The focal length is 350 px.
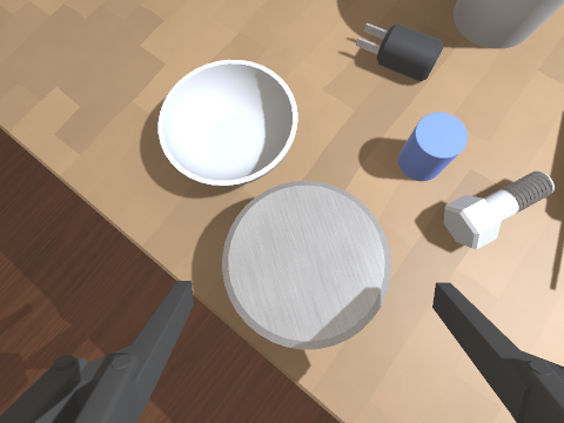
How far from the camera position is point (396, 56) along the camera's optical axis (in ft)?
0.730

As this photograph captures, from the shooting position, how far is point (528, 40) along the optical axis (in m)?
0.242

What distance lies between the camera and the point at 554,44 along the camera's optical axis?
24.0cm

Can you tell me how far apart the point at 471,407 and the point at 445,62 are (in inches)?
8.29

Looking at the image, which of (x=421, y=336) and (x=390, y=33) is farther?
(x=390, y=33)

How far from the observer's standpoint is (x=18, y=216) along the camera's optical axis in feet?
3.276

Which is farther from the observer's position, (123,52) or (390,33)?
(123,52)

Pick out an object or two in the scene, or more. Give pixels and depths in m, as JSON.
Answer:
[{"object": "can", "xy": [306, 264], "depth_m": 0.173}, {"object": "cylinder", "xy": [432, 146], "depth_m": 0.187}, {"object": "bowl", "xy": [228, 122], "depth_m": 0.231}, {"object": "bolt", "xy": [487, 214], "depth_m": 0.185}, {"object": "plug", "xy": [403, 51], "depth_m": 0.219}]

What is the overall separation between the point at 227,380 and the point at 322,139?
79.3cm

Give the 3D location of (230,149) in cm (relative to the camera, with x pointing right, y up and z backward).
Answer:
(-3.3, 4.0, -22.6)

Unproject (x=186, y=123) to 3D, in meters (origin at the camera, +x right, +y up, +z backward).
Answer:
(-0.062, 0.056, -0.224)

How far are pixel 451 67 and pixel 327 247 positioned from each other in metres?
0.161

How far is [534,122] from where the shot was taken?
0.225 meters

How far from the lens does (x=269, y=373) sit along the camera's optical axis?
855mm

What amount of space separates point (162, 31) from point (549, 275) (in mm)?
299

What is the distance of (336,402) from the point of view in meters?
0.187

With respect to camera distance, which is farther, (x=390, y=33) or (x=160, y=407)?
(x=160, y=407)

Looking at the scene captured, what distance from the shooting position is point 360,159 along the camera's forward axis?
224 millimetres
